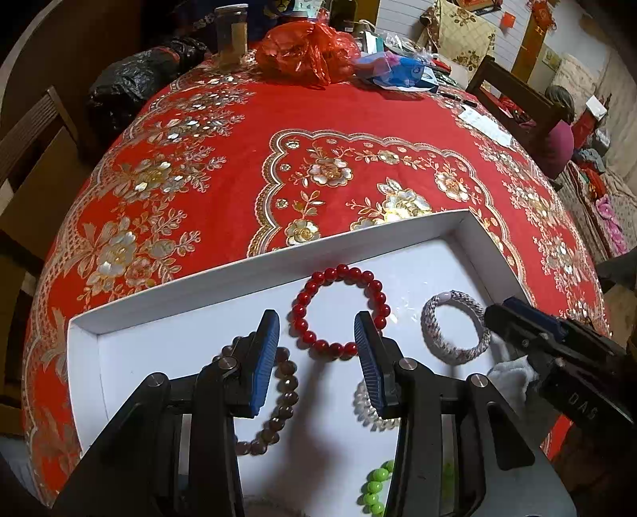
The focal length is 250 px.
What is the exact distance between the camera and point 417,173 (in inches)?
10.00

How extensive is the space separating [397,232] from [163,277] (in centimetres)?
18.4

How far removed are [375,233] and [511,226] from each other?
213mm

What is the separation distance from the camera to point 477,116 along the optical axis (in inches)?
16.43

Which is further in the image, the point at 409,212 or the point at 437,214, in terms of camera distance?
the point at 409,212

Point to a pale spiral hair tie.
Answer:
(364, 402)

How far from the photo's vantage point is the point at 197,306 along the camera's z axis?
0.505 ft

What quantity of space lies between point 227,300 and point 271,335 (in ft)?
0.237

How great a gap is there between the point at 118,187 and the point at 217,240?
0.571ft

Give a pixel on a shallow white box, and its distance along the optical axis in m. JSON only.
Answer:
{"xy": [254, 278], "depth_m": 0.156}

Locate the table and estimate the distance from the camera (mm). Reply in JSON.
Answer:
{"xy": [358, 127], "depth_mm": 295}

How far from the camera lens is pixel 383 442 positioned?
0.392ft

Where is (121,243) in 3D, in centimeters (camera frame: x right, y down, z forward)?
(-18.3, -1.6, 17.9)

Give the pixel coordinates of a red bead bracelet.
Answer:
(339,312)

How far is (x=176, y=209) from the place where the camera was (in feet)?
0.661

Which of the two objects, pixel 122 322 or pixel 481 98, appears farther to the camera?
pixel 481 98

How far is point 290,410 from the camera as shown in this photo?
4.97 inches

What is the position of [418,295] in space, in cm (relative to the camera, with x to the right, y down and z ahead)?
(7.9, 2.6, 17.4)

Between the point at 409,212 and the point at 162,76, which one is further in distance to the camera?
the point at 162,76

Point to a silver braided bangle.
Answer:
(456, 332)

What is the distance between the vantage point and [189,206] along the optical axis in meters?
0.204

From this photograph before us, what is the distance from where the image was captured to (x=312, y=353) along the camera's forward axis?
0.148 meters

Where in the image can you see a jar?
[231,35]
